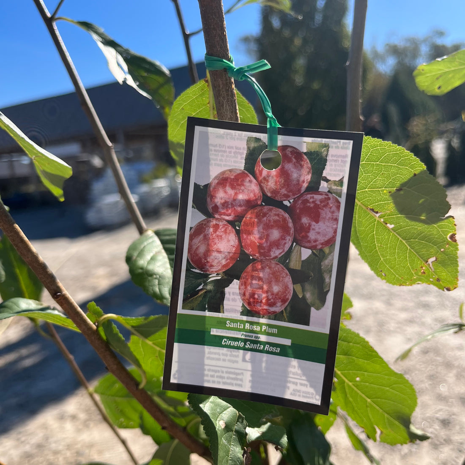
Query: What is the Euclidean distance between the plant tag @ (x=260, y=261) and the green leaf @ (x=403, y=219)?
[A] 8.8cm
[B] 4.4cm
Result: A
Query: Let me know the depth of the spot at pixel (x=242, y=318).
[A] 31.4cm
[B] 52.9cm
Result: A
Query: How far away does the green twist tie sit from the point where this was shot?
[A] 48.6cm
[B] 31.7cm
[C] 20.7cm
Result: B
Query: Depth to the green leaf @ (x=403, y=219), please.
[A] 18.4cm
[B] 32.9cm
[C] 58.7cm
Result: B
Query: Estimate, in the real 3D scene, the distance from the green twist tie @ (x=257, y=88) to the spot at pixel (x=261, y=250).
[A] 4.3cm
[B] 9.0cm
Result: B
